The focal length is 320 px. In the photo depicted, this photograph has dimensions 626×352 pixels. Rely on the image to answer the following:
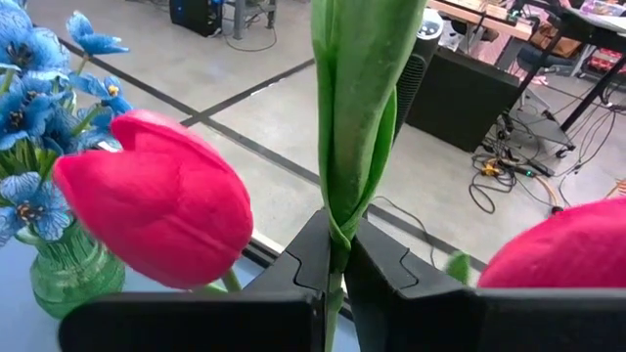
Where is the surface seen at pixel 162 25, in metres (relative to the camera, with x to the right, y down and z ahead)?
(-1.423, -1.409, 3.028)

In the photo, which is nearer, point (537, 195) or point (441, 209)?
point (441, 209)

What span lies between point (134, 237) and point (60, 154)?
144 millimetres

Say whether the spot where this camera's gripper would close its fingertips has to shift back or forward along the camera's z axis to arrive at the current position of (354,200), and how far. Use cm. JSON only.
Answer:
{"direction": "back", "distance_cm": 2.3}

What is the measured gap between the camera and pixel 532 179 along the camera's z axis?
236.2cm

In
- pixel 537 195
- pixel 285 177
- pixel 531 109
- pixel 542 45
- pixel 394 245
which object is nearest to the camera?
pixel 394 245

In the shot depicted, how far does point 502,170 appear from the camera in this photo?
2.341 meters

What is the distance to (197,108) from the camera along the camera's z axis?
215.6 centimetres

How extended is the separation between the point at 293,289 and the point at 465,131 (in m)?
2.645

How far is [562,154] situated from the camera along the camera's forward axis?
2.699 meters

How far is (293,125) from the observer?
7.339 ft

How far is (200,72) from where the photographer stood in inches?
98.81

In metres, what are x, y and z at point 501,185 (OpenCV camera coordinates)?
(1.345, 0.091, 2.225)

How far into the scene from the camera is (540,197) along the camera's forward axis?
2.209 meters

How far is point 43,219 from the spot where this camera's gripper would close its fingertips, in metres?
0.150

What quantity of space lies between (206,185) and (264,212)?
5.144 feet

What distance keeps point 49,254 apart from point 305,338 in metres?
0.316

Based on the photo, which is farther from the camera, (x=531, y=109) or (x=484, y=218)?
(x=531, y=109)

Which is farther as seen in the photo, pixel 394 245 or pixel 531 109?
pixel 531 109

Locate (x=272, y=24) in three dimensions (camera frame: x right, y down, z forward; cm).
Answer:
(-42.4, -162.8, 349.1)

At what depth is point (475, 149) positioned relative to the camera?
243.3cm

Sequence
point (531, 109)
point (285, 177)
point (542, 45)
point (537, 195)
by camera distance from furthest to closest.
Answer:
point (531, 109)
point (542, 45)
point (537, 195)
point (285, 177)

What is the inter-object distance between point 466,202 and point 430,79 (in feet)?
3.116

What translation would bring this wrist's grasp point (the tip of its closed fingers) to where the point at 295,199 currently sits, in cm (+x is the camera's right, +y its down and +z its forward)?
(-9.1, 12.9, 159.9)

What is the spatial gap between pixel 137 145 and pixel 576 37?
124.14 inches

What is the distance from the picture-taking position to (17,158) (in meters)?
0.154

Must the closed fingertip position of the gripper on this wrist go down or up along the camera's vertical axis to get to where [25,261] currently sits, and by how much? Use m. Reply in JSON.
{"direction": "down", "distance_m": 0.082}
